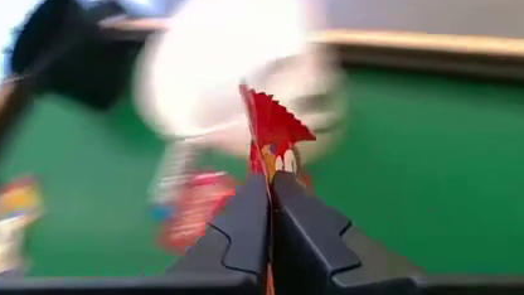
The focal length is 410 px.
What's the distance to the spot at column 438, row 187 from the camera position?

311 mm.

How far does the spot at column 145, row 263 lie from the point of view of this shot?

403 mm.

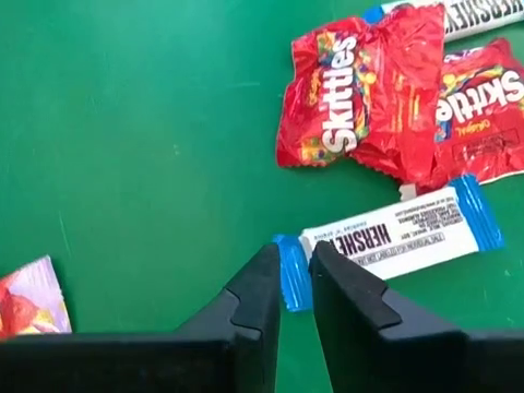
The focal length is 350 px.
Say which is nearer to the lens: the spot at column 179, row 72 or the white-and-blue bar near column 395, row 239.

The white-and-blue bar near column 395, row 239.

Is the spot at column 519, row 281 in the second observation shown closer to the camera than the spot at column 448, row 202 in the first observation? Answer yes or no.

Yes.

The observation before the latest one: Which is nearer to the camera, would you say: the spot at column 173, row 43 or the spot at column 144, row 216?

The spot at column 173, row 43.

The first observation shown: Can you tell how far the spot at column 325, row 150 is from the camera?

364 mm.

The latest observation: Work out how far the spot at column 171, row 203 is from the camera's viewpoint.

161 mm.

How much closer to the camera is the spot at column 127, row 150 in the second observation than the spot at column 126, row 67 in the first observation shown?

347 mm.

